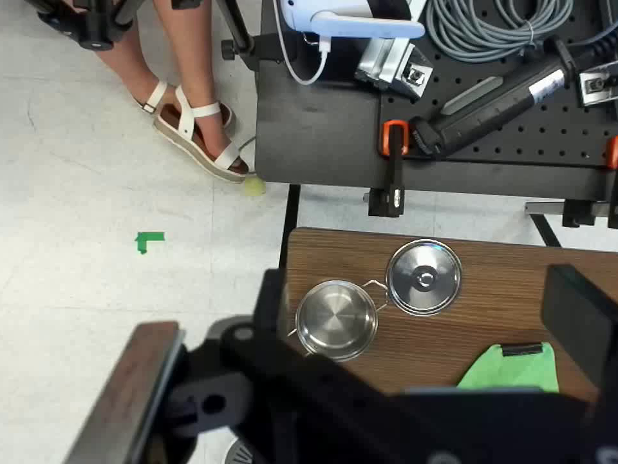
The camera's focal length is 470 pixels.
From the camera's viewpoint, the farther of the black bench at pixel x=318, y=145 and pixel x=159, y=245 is pixel x=159, y=245.
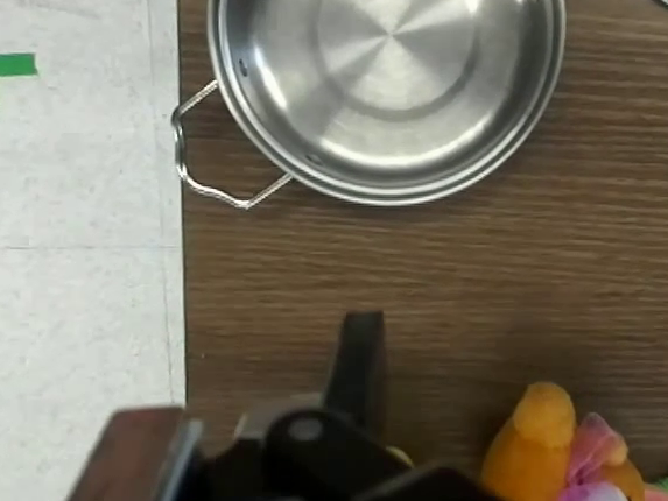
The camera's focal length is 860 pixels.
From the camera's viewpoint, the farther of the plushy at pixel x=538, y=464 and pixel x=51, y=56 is pixel x=51, y=56.
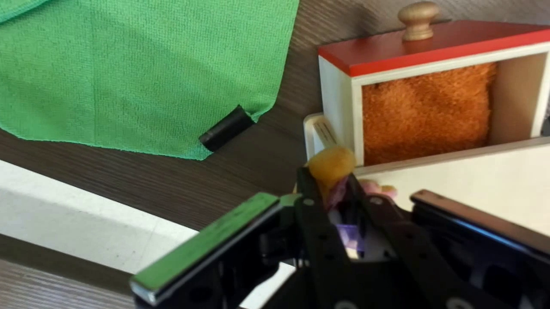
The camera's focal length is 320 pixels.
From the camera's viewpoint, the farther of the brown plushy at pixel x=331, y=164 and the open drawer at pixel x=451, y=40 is the open drawer.
